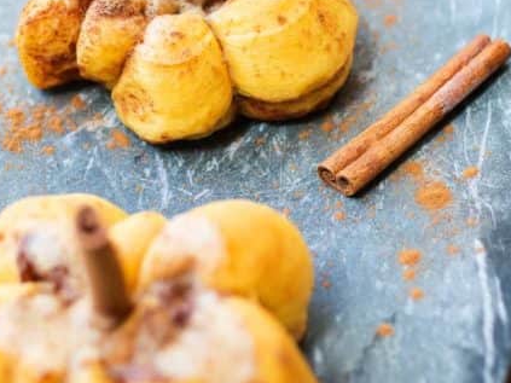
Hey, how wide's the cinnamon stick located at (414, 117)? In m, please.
0.013 metres
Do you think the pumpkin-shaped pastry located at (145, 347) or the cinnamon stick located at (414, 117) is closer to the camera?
the pumpkin-shaped pastry
